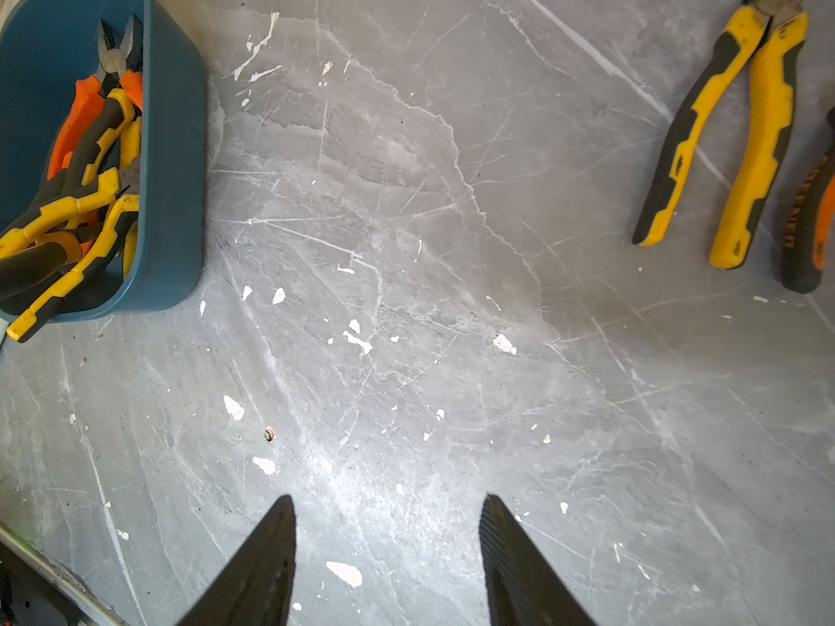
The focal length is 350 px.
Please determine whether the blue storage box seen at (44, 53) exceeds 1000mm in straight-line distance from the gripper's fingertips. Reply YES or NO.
NO
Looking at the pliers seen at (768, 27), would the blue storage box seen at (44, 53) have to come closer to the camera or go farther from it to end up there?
closer
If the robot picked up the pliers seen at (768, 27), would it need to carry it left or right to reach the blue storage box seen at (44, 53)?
left
